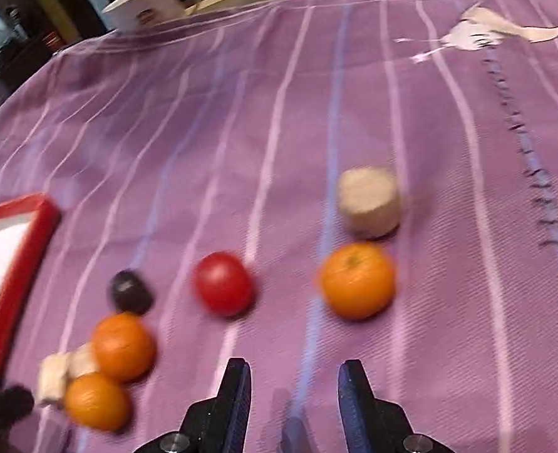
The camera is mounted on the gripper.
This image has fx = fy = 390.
| sensor-to-spot at pixel x=330, y=303 distance | 17 centimetres |
| sensor-to-spot at pixel x=379, y=106 distance | 26 centimetres |
| sensor-to-spot at pixel x=313, y=43 distance | 35 centimetres |
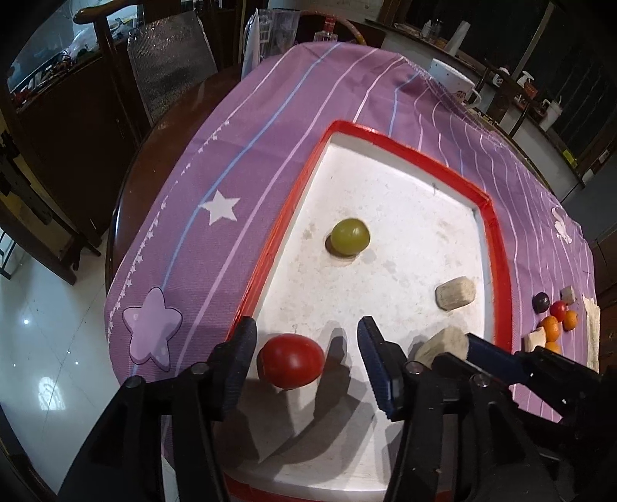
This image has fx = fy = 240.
| sensor-to-spot at pixel x=372, y=292 distance | 16 centimetres |
| sensor-to-spot at pixel x=379, y=250 distance | 18 centimetres |
| sensor-to-spot at pixel x=281, y=82 distance | 23 centimetres |
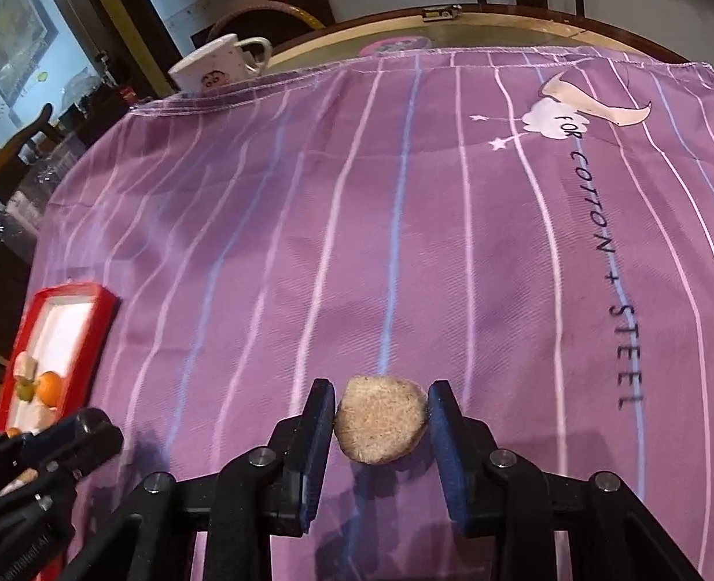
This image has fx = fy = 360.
| sensor-to-spot at pixel x=445, y=398 distance | 10 centimetres |
| sensor-to-spot at pixel x=398, y=566 distance | 12 centimetres |
| sensor-to-spot at pixel x=539, y=265 distance | 16 centimetres |
